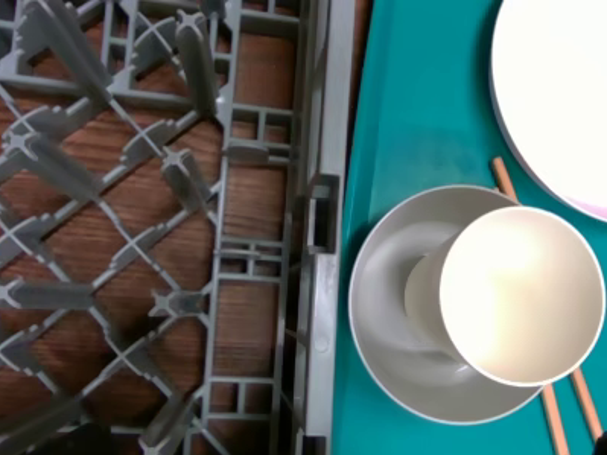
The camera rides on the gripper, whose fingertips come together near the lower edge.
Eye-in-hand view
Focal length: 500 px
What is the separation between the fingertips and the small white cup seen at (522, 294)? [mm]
148

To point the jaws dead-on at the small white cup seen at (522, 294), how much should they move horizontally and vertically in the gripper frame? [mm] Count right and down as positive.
(75, 32)

